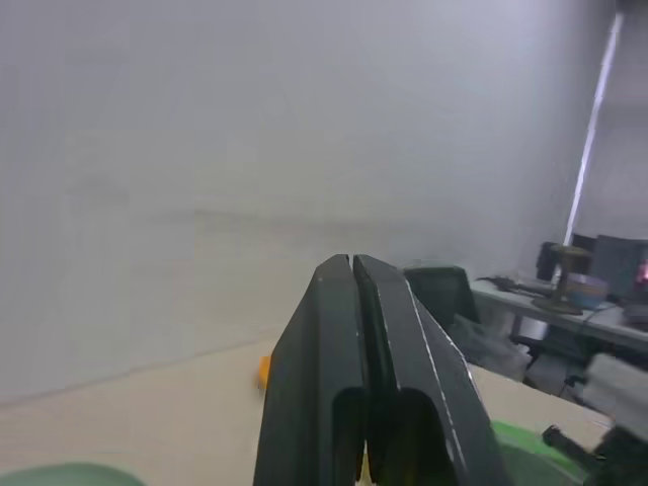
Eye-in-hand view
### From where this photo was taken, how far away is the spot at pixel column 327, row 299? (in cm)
Around 7.1 centimeters

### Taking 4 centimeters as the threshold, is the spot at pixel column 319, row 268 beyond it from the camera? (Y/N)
Y

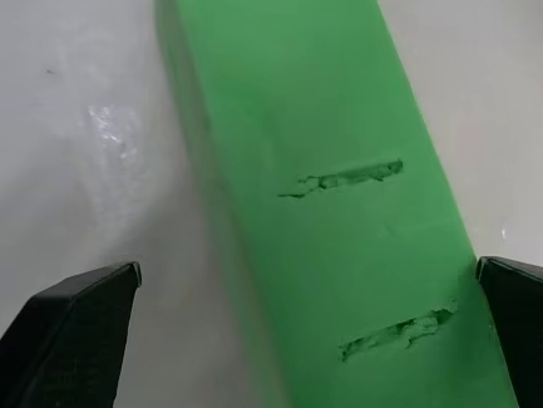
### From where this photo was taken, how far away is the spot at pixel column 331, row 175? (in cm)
Around 9.4 centimeters

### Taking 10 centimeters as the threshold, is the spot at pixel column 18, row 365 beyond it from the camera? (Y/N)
N

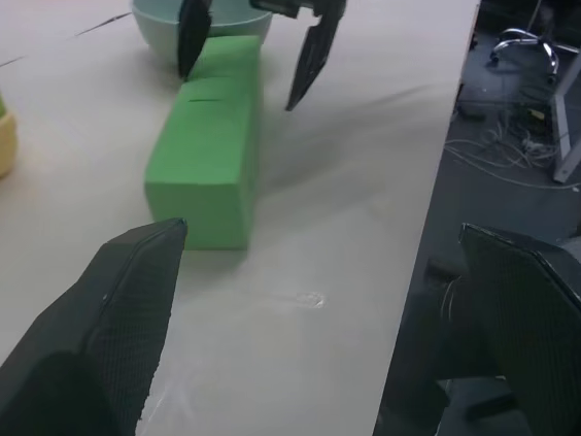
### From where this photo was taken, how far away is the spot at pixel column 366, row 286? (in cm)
Around 23.0 centimeters

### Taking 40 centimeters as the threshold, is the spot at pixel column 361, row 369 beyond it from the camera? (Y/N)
N

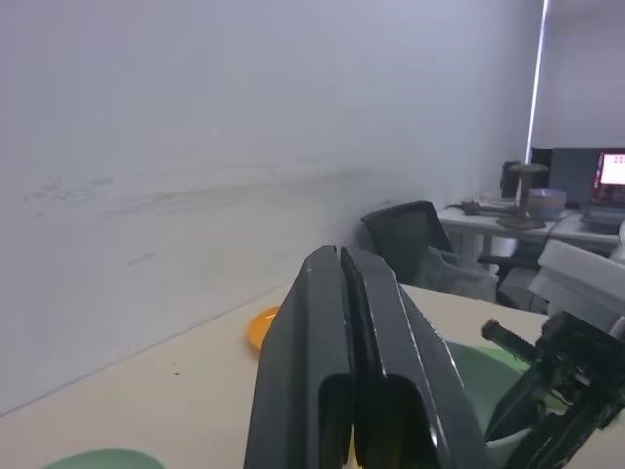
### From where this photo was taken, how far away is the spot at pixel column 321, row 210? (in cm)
Around 91.3 centimeters

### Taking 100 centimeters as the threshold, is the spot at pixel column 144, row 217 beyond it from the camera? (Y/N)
N

